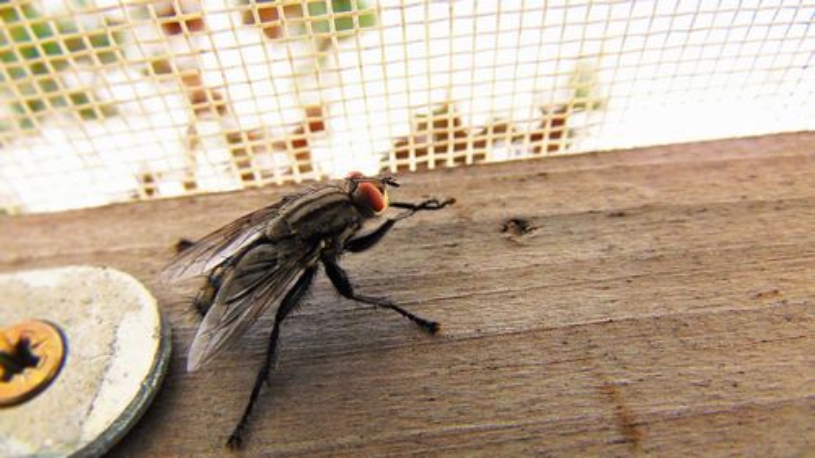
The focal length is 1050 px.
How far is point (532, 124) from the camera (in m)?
0.050
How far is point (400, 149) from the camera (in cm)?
4.9
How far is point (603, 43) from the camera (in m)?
0.047
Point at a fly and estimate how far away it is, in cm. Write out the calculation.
Location: (286, 264)
Endpoints: (188, 356), (396, 183)
Apparent size = √((396 − 188)² + (356 − 183)²) = 271 px
True size ≈ 1.1 cm
Depth = focal length × true size / apparent size = 1050 × 1.1 / 271 = 4.3 cm
